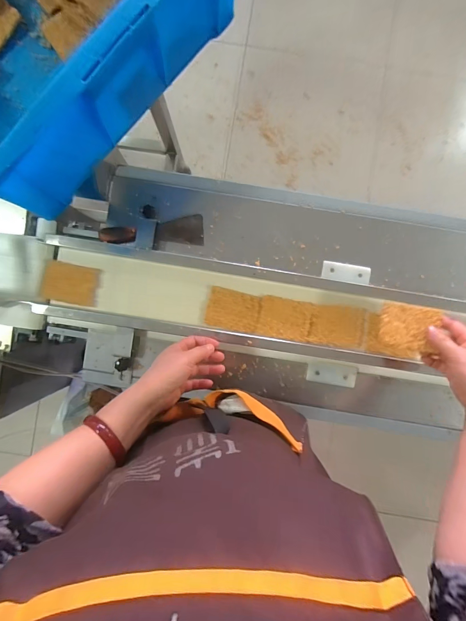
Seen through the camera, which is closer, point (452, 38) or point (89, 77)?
point (89, 77)

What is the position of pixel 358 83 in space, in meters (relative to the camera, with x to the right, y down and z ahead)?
(0.501, -0.907, 1.293)

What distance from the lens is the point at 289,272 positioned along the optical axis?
55.6 centimetres

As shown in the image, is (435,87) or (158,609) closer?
(158,609)

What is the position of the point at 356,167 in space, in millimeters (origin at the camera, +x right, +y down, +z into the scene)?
(491, -571, 1289)

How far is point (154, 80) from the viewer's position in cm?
45.7

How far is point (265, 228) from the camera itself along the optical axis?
56.9cm

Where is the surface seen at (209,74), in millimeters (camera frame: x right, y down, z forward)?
(-91, -922, 1267)

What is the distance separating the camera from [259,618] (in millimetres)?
158

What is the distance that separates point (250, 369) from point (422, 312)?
288mm

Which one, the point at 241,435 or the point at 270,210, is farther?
the point at 270,210

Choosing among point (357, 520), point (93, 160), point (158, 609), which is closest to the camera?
point (158, 609)

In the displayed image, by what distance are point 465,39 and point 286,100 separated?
71.2 centimetres

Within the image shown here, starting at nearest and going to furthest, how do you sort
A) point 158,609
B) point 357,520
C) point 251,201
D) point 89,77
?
1. point 158,609
2. point 357,520
3. point 89,77
4. point 251,201

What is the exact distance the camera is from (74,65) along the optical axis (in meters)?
0.334

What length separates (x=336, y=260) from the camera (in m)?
0.570

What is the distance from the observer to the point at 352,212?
57.2cm

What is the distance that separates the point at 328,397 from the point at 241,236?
0.323m

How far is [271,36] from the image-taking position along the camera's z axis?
127.2 centimetres

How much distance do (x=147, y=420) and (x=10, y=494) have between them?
159 millimetres

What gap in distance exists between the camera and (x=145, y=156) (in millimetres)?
1294

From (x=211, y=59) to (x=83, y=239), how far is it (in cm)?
111.5

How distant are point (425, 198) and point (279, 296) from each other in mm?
1098
